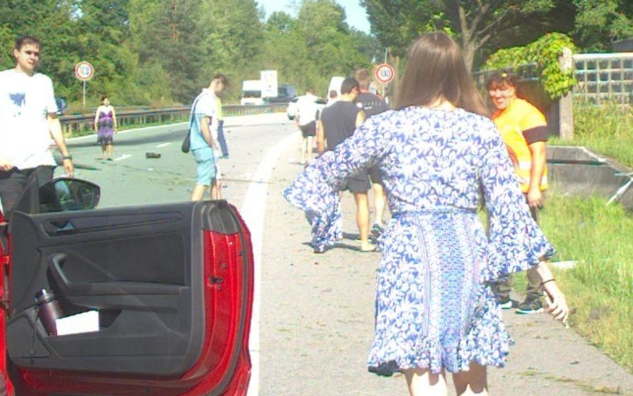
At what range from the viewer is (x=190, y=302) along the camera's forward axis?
10.4 meters

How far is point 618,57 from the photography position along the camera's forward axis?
47.6 m

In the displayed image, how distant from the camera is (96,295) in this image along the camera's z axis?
35.0ft

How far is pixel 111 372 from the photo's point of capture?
10697 mm

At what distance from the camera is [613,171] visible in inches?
1441

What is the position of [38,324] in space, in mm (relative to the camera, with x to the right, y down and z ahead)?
(-1082, 491, 10866)

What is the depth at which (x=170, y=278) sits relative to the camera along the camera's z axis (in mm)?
10590

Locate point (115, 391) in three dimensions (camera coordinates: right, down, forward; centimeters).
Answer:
(-78, 74, 1082)

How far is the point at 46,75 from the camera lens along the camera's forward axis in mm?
21366

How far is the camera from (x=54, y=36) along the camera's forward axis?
840 inches

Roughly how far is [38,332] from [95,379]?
30cm

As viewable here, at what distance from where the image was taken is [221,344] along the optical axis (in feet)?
33.9

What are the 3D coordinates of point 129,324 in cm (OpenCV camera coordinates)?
(-71, 48, 1068)
